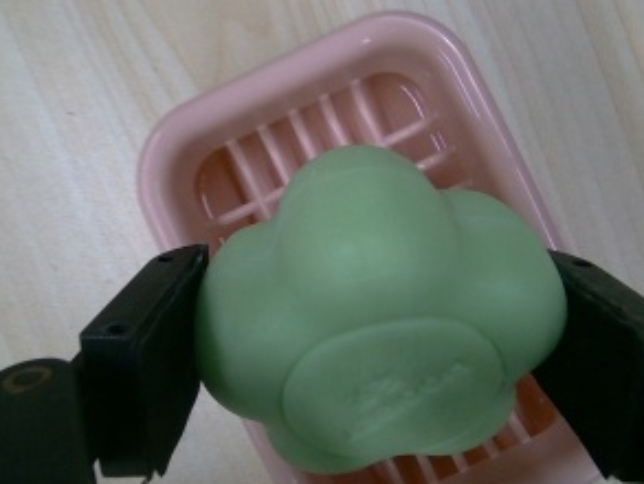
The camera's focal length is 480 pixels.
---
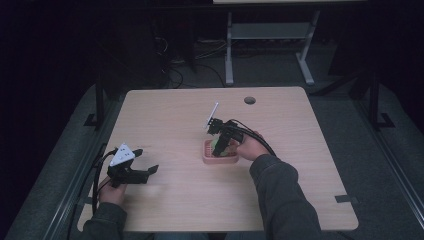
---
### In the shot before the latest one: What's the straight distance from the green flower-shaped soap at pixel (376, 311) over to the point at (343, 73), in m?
Approximately 0.068 metres

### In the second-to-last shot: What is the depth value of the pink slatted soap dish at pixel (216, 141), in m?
Approximately 0.112 metres

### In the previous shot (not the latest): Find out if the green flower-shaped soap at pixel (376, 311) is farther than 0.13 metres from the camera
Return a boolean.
False

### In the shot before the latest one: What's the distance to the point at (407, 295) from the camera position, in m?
Approximately 0.063 metres

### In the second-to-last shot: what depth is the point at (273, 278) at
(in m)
Approximately 0.069 metres

